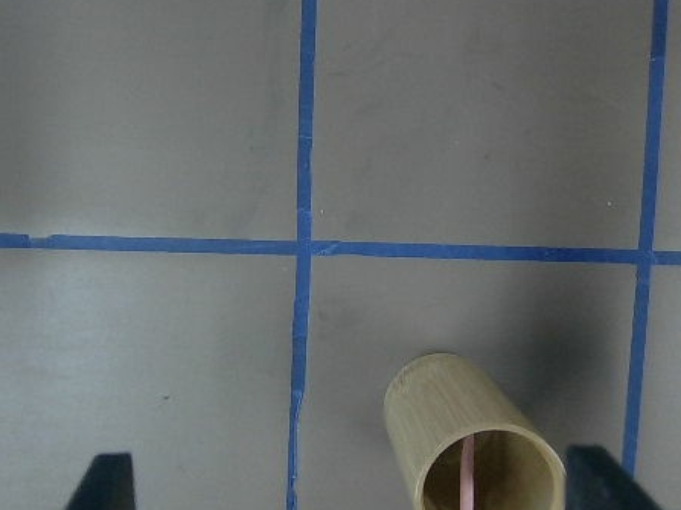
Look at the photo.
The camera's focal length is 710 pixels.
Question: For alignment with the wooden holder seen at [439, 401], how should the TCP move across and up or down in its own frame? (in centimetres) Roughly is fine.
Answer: You'd move 7 centimetres to the right and 8 centimetres down.

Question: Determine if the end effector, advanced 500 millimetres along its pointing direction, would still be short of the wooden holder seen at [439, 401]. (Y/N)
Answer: N.

